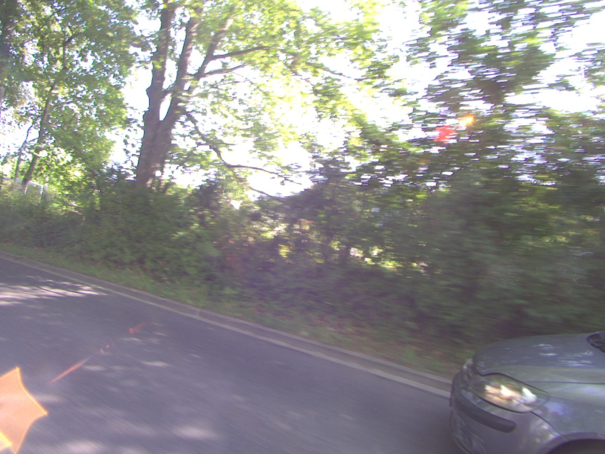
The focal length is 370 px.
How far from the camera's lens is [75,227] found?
9.85m

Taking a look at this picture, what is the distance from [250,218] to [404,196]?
9.55 ft

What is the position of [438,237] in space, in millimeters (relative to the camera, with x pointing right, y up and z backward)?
(1905, -149, -5368)

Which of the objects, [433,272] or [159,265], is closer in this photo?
[433,272]

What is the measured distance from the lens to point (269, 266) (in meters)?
7.76

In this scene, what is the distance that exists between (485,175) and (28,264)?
9.94 meters

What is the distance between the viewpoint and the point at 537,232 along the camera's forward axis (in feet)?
16.4

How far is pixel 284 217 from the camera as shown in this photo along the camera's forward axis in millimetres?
6890

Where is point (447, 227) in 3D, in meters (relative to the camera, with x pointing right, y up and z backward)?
(2.05, 0.00, -5.42)

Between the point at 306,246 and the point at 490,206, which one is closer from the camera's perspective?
the point at 490,206

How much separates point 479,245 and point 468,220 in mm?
502

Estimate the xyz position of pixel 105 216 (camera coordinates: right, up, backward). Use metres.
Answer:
(-4.93, 0.25, -9.10)

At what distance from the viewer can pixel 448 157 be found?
216 inches

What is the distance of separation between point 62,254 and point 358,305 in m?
8.02

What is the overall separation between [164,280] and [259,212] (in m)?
2.64

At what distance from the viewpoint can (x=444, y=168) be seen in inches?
215

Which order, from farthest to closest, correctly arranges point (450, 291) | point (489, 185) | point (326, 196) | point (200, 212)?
1. point (200, 212)
2. point (326, 196)
3. point (450, 291)
4. point (489, 185)

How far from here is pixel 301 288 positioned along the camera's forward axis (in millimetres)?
6637

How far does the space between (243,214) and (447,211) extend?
355cm

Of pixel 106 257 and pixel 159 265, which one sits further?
pixel 106 257

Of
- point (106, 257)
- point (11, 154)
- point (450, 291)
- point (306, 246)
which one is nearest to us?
point (450, 291)

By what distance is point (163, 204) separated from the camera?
8.46m

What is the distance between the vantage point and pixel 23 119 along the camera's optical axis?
1595 cm
